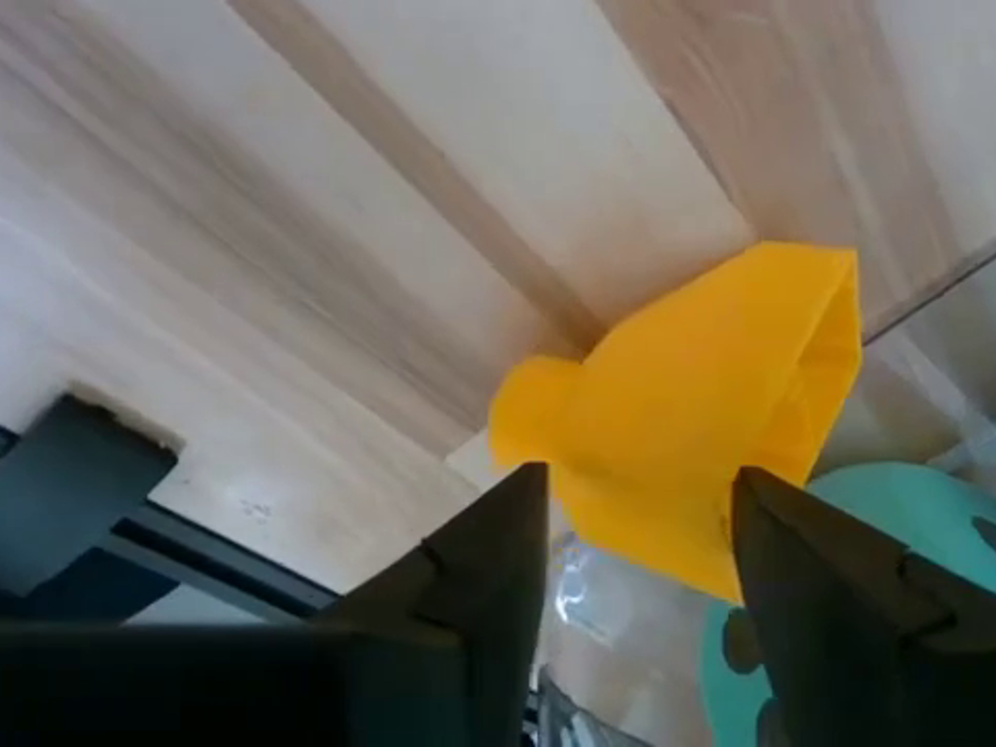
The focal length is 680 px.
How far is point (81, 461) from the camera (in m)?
0.139
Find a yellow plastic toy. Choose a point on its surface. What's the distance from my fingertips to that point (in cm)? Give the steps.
Where the fingertips would meet: at (643, 491), depth ≈ 10.9 cm
Yellow plastic toy: at (687, 405), depth ≈ 11.9 cm
Ahead = object depth - fingertip depth = 11.9 - 10.9 = 1.0 cm
Right of the fingertips ≈ 0.9 cm
Down from the fingertips ≈ -1.3 cm
Straight-line distance = sqrt(ahead^2 + right^2 + down^2) = sqrt(1.0^2 + 0.9^2 + (-1.3)^2) = 1.9 cm
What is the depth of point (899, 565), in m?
0.071
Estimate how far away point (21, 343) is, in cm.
12.7
